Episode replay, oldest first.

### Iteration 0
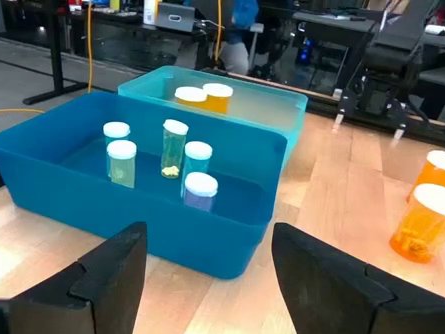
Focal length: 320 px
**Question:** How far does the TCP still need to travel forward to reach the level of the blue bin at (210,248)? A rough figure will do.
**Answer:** approximately 12cm


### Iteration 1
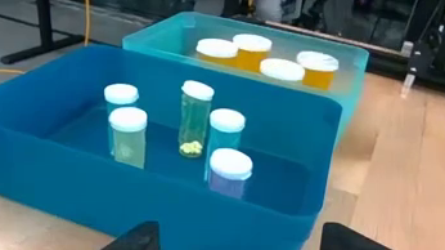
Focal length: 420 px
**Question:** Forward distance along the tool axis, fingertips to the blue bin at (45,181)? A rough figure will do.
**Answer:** approximately 17cm

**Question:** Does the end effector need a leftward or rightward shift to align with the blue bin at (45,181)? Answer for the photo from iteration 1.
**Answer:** left

